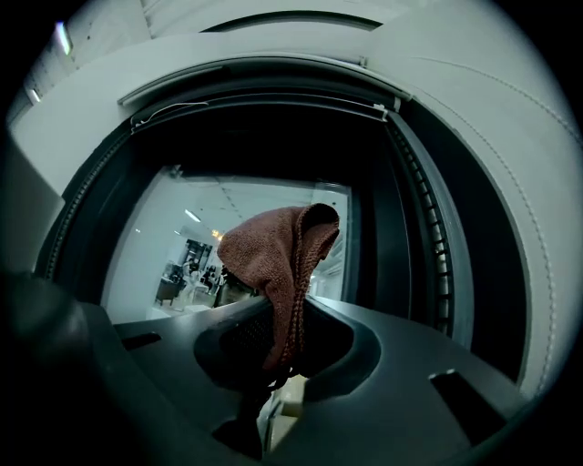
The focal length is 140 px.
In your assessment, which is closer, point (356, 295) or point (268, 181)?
point (356, 295)

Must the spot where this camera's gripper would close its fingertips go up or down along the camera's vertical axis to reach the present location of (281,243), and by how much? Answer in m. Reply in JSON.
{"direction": "up", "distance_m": 0.044}

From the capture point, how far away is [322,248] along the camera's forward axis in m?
0.106

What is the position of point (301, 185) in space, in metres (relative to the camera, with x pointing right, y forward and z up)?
(0.026, 0.355, 0.122)

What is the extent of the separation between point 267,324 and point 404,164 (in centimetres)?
19.2

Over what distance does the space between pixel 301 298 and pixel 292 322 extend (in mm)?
19

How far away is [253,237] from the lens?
100mm

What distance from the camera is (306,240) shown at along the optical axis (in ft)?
0.349

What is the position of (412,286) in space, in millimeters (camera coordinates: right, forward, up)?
(94, 84, -44)

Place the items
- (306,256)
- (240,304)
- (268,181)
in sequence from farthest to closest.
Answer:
(268,181) > (306,256) > (240,304)

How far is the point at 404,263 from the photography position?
99 mm

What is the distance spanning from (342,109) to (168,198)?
2.213 ft

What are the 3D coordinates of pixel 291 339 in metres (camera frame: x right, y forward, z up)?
(0.000, 0.085, -0.079)

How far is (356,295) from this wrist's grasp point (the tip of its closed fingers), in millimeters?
126

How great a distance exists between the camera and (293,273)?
97mm

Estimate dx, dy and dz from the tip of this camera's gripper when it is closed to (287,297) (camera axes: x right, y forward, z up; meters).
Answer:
(0.004, -0.017, 0.007)

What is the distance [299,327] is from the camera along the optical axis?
0.090m

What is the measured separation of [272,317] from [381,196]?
18.2 cm

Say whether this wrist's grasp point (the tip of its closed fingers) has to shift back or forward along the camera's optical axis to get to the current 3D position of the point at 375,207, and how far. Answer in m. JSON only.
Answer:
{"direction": "forward", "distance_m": 0.064}

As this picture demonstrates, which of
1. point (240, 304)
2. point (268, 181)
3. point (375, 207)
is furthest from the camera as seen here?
point (268, 181)

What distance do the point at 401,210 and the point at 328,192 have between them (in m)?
0.231

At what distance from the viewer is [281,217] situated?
109mm

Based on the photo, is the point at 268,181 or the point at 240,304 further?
the point at 268,181

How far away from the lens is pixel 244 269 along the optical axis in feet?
0.305

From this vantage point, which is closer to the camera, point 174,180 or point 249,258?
point 249,258

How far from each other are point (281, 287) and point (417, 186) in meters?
0.145

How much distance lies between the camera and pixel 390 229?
130 millimetres
